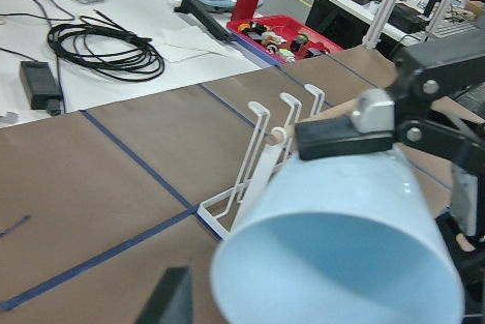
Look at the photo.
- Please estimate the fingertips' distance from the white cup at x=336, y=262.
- Approx. 38 millimetres
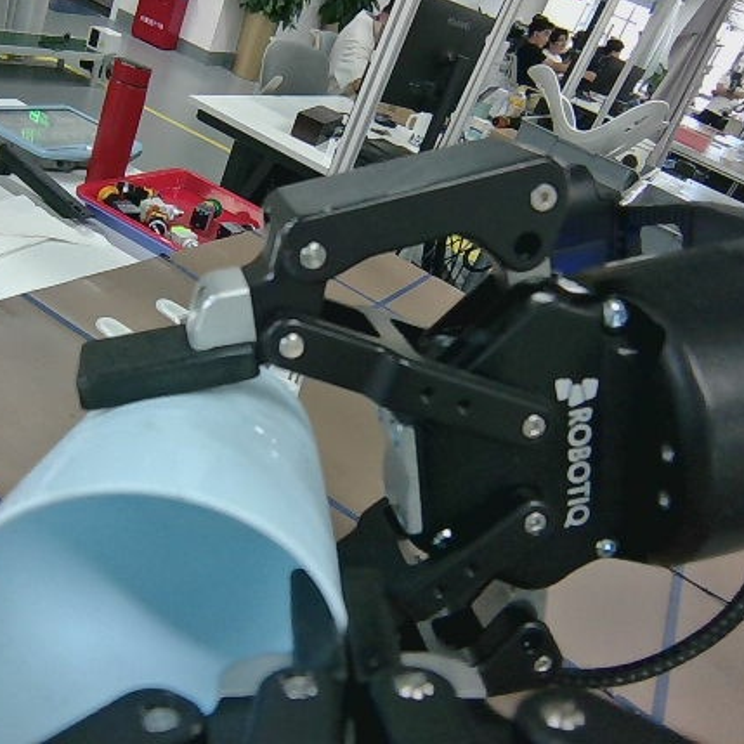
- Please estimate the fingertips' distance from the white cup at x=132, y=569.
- Approx. 54 millimetres
